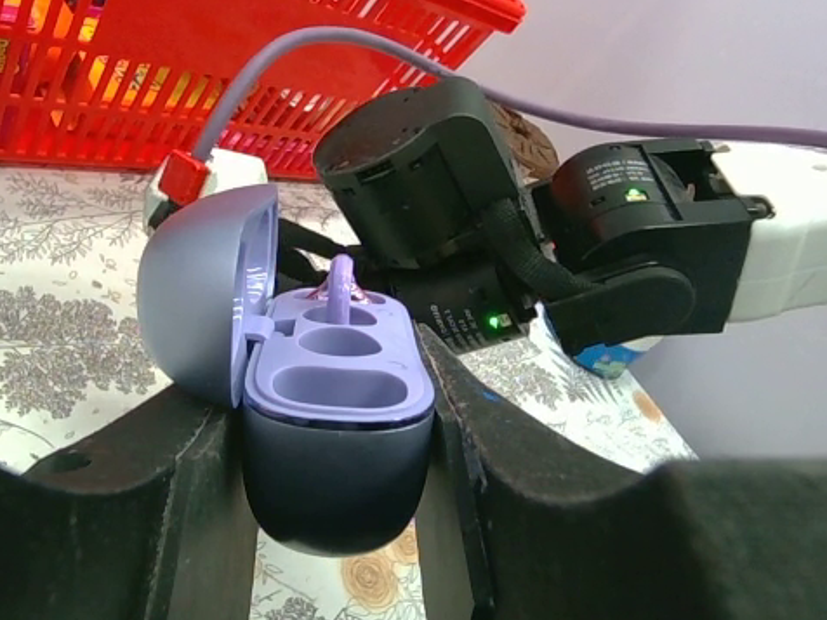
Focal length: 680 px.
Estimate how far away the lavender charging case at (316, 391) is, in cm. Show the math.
Physical size ~ 5.5 cm
Opposite edges: (194, 203), (404, 528)
Size in pixels = sqrt((404 - 194)**2 + (528 - 203)**2) = 387 px
Distance = focal length * physical size / size in pixels = 680 * 5.5 / 387 = 9.7 cm
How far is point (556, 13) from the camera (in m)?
0.879
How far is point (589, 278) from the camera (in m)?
0.264
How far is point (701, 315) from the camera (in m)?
0.273
